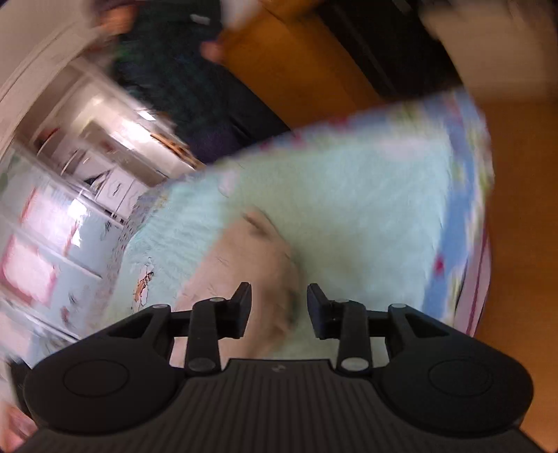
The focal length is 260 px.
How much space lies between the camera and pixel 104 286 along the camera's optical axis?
106.2cm

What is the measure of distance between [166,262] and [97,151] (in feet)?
8.465

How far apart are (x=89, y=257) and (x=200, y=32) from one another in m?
2.097

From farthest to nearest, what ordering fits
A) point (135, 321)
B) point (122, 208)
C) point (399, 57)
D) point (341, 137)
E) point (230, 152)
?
point (122, 208), point (230, 152), point (399, 57), point (341, 137), point (135, 321)

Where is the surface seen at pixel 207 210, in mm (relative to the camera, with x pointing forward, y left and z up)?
(418, 121, 29)

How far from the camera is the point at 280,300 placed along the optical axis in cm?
18.6

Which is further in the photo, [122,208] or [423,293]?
[122,208]

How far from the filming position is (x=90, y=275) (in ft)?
6.207

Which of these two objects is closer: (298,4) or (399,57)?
(298,4)

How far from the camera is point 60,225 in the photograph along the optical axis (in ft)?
5.592

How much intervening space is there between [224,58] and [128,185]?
5.454 ft

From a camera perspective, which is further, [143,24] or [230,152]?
[230,152]

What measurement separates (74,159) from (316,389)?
281.9cm

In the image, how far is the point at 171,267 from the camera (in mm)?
434

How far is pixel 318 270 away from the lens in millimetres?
195

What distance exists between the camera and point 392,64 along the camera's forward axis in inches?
30.46

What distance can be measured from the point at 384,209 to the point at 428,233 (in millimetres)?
38

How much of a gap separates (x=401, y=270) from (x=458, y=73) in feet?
3.226

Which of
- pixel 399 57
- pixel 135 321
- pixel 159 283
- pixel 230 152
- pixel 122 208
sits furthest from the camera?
pixel 122 208

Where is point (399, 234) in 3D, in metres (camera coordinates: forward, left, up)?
(0.159, -0.078, -0.005)

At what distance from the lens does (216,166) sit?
0.488 m

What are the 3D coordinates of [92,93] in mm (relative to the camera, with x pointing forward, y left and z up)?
(2154, 2225, 1588)

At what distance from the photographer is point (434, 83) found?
0.795 metres
